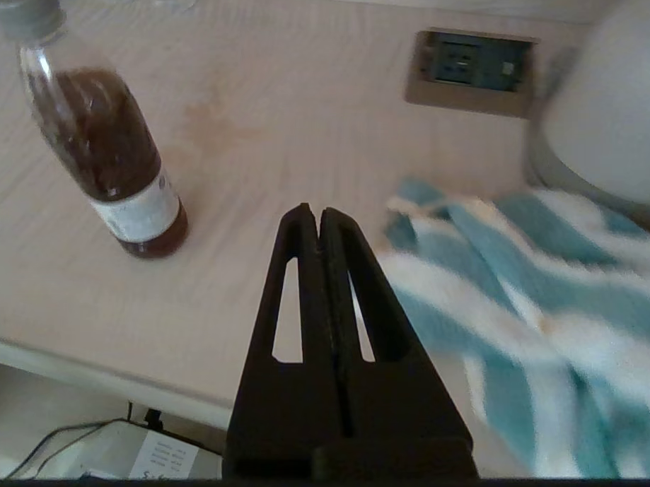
Out of the cloth at (574, 304) and the faint brownish stain at (213, 124), closest to the camera is the cloth.
From where the picture was taken, the dark bottle at (106, 155) is about 28 cm away.
The distance from the camera to the spot at pixel (118, 30) is 56 cm.
When the spot at pixel (445, 213) and the spot at pixel (515, 145) are compared by distance to the camera, the closer is the spot at pixel (445, 213).
In the real scene, the dark bottle at (106, 155) and the spot at pixel (445, 213) are separated by 26 cm, point to point.
Of the spot at pixel (574, 321) and the spot at pixel (231, 317), the one in front from the camera's view is the spot at pixel (574, 321).
